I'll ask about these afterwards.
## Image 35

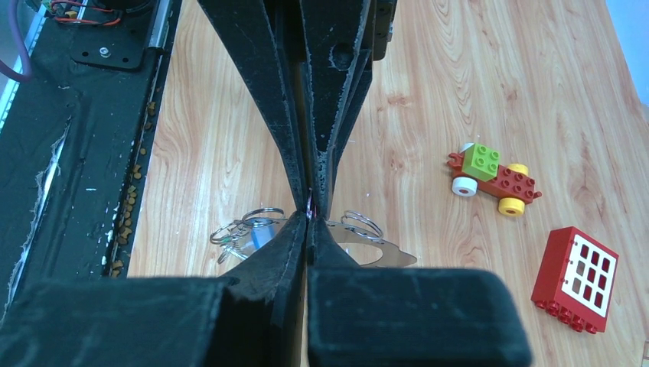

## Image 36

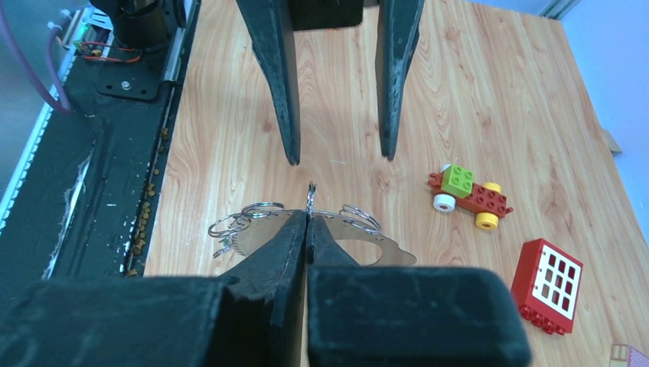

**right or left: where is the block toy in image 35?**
Right

